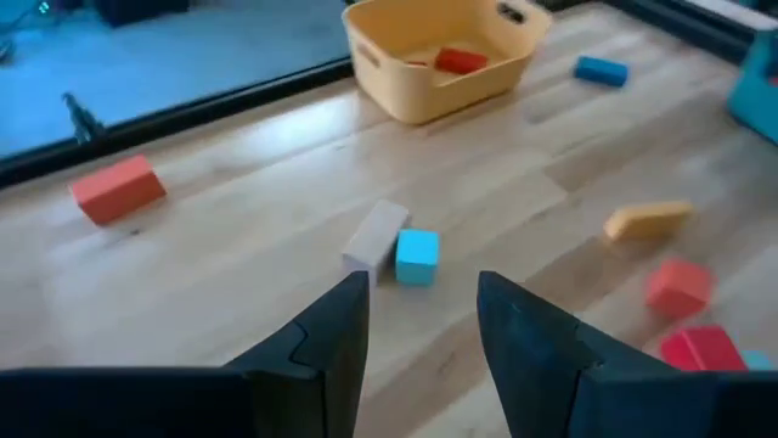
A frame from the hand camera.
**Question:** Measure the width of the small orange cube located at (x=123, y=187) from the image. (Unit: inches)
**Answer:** 1.6 inches

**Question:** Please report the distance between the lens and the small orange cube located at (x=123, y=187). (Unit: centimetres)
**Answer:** 32.8 centimetres

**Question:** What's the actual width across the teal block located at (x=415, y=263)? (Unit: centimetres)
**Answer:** 3.0 centimetres

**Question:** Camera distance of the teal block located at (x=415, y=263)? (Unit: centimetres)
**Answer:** 28.8 centimetres

